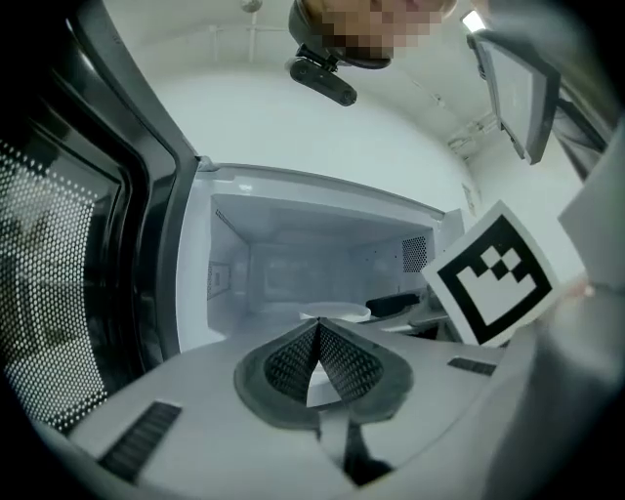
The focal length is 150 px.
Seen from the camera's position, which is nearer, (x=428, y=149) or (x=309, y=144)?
(x=309, y=144)

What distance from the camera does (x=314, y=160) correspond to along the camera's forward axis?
79.8cm

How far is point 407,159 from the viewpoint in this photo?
3.523 feet

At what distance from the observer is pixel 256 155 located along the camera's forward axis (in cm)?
70.3

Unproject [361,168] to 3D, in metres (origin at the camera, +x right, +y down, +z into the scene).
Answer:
(0.319, -0.538, 0.890)

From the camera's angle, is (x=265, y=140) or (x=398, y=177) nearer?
(x=265, y=140)

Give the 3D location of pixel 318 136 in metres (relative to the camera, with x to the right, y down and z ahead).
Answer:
(0.032, -0.745, 0.836)

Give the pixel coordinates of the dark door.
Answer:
[59, 293]

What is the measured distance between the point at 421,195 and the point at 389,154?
43.5 cm

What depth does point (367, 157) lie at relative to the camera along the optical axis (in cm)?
92.4

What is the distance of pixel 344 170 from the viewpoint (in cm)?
84.5

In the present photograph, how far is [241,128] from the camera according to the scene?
0.70m

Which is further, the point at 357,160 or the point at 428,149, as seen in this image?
the point at 428,149

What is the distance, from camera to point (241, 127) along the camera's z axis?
0.70 m

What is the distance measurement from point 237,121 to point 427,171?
1.66 meters

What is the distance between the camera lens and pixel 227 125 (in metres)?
0.67

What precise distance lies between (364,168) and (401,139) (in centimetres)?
76.7

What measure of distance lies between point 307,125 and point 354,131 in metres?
0.39
